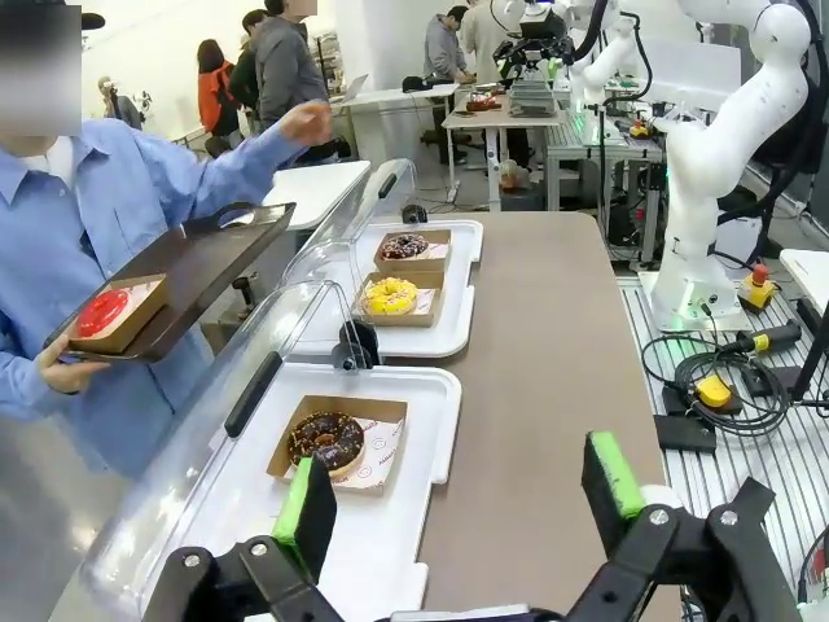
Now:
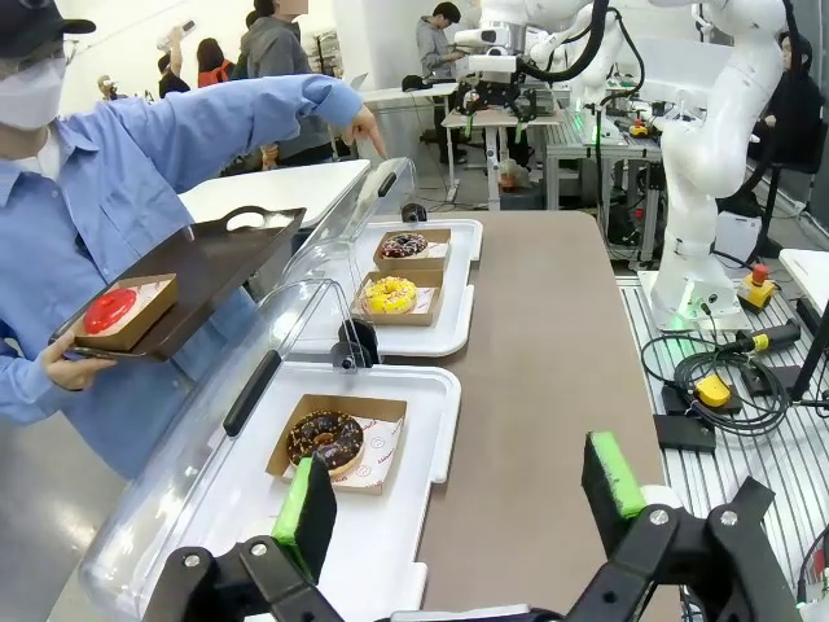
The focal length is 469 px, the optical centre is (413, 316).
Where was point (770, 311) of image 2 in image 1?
[770, 311]
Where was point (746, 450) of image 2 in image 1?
[747, 450]
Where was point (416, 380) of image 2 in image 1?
[417, 381]
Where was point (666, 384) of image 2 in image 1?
[666, 384]
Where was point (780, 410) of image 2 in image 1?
[780, 410]
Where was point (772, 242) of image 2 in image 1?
[773, 243]
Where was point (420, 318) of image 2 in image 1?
[420, 319]
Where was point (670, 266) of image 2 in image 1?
[670, 266]
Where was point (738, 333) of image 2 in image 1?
[739, 334]
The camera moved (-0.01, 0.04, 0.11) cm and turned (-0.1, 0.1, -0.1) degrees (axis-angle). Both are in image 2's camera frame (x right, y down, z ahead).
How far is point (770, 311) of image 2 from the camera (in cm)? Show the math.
Same point in image 1: (770, 311)
Lens distortion: too large to triangulate
Depth ~ 85.3 cm
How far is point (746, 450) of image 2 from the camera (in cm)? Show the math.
Same point in image 1: (747, 450)
Lens distortion: too large to triangulate
Depth ~ 60.3 cm
